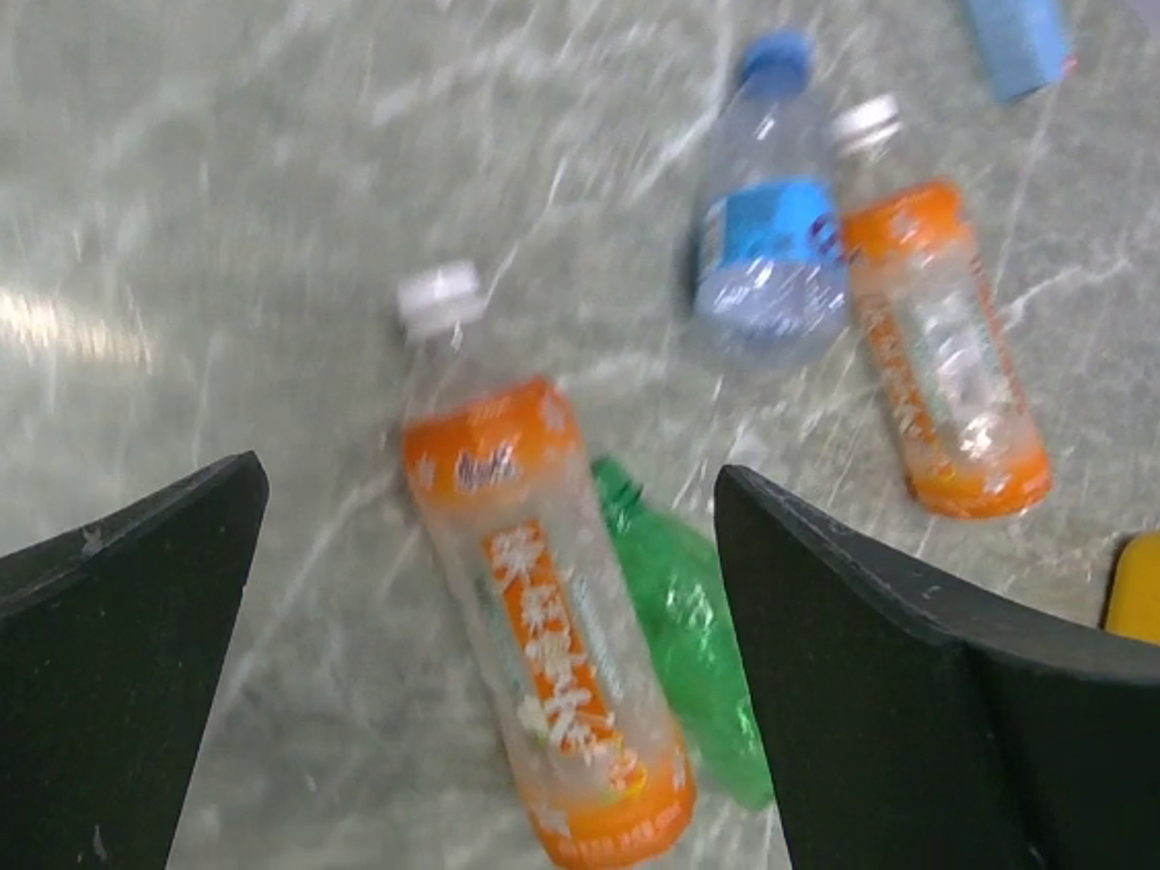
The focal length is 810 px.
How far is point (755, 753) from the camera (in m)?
0.317
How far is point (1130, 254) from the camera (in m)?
0.582
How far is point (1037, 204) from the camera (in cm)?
53.0
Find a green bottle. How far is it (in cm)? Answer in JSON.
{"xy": [669, 560], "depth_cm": 32.3}
